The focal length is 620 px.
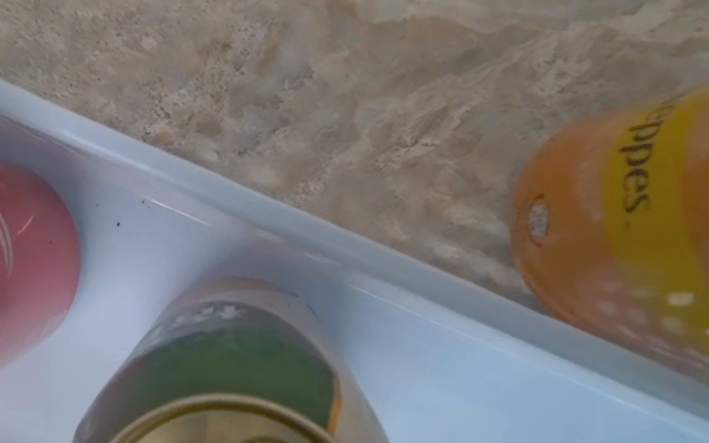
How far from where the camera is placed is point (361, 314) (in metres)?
0.219

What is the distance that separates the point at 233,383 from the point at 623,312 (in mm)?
106

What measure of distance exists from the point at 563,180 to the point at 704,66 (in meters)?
0.080

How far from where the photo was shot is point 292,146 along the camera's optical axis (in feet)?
0.713

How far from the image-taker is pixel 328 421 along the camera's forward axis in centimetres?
10.5

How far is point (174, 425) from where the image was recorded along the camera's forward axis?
0.329ft

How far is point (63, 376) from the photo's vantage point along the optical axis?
0.203 metres

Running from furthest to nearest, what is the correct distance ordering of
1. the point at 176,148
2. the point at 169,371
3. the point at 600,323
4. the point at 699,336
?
the point at 176,148, the point at 600,323, the point at 699,336, the point at 169,371

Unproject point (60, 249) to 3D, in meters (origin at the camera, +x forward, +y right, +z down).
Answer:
(0.178, -0.092, 0.009)

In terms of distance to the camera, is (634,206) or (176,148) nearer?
(634,206)

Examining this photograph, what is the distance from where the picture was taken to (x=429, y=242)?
225mm

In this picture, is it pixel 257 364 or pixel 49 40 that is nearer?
pixel 257 364

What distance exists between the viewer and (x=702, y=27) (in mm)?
238

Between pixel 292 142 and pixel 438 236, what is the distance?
0.058 m

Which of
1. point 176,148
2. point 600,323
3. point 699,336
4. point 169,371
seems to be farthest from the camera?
point 176,148

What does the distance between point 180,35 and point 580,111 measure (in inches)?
5.39

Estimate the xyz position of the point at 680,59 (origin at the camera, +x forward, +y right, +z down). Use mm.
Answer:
(237, 100, -49)

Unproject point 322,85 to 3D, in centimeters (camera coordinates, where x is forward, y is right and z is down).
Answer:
(21.9, -1.3, -4.4)

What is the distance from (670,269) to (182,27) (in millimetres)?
156

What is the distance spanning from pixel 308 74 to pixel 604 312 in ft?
0.363

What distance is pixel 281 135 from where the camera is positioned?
21.7cm

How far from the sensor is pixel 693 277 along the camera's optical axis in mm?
140
